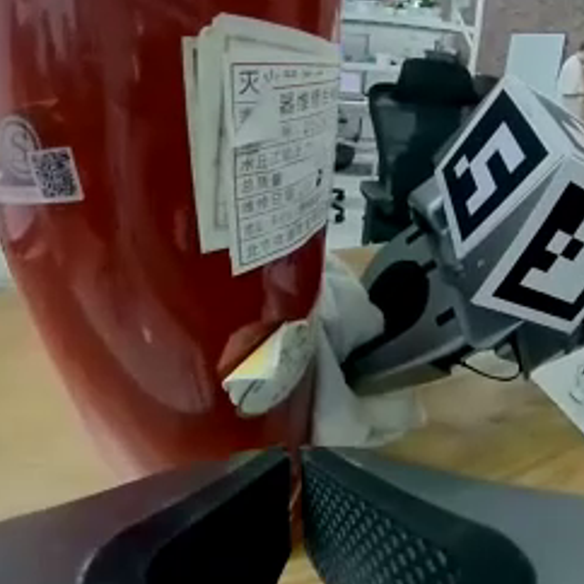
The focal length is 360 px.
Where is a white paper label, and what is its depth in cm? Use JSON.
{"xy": [271, 146], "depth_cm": 8.9}
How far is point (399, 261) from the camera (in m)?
0.226
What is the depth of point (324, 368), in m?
0.200
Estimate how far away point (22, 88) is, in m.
0.081
